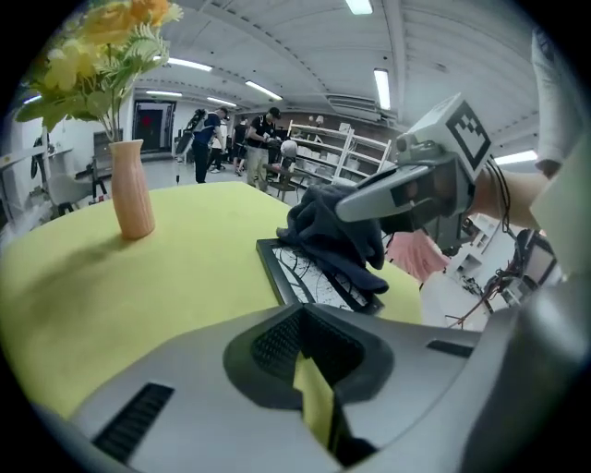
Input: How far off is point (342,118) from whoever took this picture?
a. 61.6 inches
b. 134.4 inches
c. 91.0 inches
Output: b.
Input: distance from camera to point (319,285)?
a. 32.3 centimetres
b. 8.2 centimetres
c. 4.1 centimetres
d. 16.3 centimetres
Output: d.
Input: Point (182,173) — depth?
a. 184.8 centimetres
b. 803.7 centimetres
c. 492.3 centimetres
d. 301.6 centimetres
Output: d.
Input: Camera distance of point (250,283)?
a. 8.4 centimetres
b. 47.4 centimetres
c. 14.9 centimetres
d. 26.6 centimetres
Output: c.
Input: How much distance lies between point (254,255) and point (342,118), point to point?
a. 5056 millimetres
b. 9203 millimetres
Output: a.
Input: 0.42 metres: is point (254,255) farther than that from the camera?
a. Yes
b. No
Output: b.
